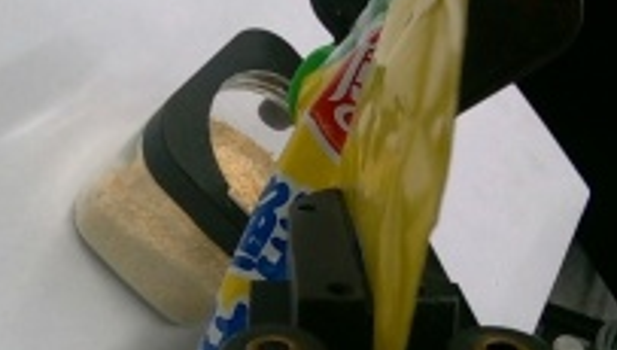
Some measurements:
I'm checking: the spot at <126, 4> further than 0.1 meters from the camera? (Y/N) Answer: Y
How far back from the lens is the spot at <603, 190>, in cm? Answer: 138.6 centimeters
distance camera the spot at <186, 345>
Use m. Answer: 0.260 meters
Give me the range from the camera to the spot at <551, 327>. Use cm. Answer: 152.3 centimeters
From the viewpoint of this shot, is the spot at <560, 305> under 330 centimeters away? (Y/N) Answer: Y
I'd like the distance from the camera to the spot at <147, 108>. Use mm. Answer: 292 millimeters
